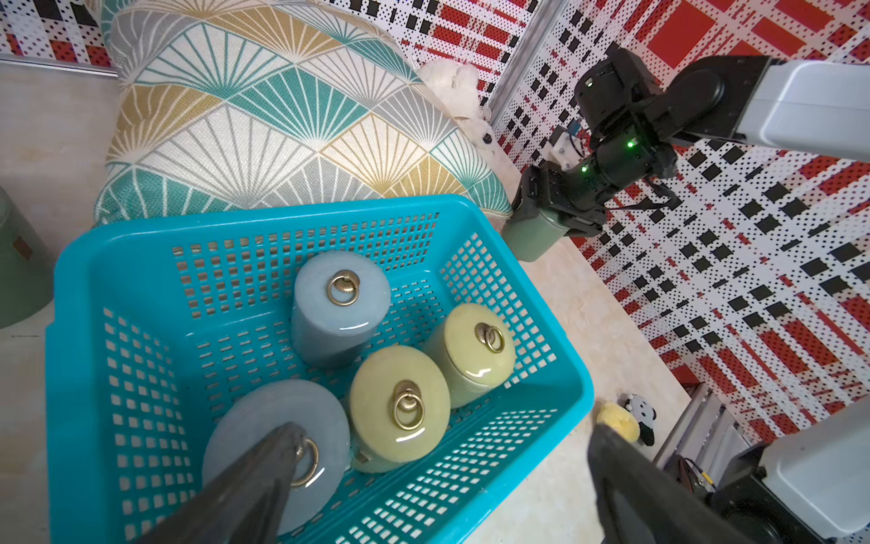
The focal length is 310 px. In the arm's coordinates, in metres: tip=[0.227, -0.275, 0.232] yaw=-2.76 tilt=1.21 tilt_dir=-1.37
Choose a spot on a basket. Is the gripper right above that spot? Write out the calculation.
Basket: pixel (170, 327)
Where the gripper would land: (324, 504)
Error right in the image ≈ -0.153 m
Error up in the image ≈ 0.107 m
Image right, in the arm's axes = (cos(yaw), sin(yaw)) = (cos(-2.76), sin(-2.76)) = (-0.928, -0.372)
Image up, in the arm's axes = (-sin(yaw), cos(yaw)) = (0.372, -0.928)
Move = error right · image right + error up · image up = -0.153 · (-0.928, -0.372) + 0.107 · (0.372, -0.928) = (0.182, -0.042) m
Goal = tip + move = (0.227, -0.275) + (0.182, -0.042) = (0.409, -0.317) m
Length of the move = √(0.182² + (-0.042)²) = 0.187 m
Lined up (within 0.02 m)? 0.187 ≥ 0.02, so no
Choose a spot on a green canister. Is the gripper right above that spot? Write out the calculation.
Green canister: pixel (469, 346)
Where the gripper would land: (324, 504)
Error right in the image ≈ 0.090 m
Error up in the image ≈ 0.106 m
Image right, in the arm's axes = (cos(yaw), sin(yaw)) = (cos(-2.76), sin(-2.76)) = (-0.928, -0.372)
Image up, in the arm's axes = (-sin(yaw), cos(yaw)) = (0.372, -0.928)
Move = error right · image right + error up · image up = 0.090 · (-0.928, -0.372) + 0.106 · (0.372, -0.928) = (-0.044, -0.132) m
Goal = tip + move = (0.227, -0.275) + (-0.044, -0.132) = (0.183, -0.407) m
Length of the move = √((-0.044)² + (-0.132)²) = 0.139 m
Lined up (within 0.02 m)? 0.139 ≥ 0.02, so no
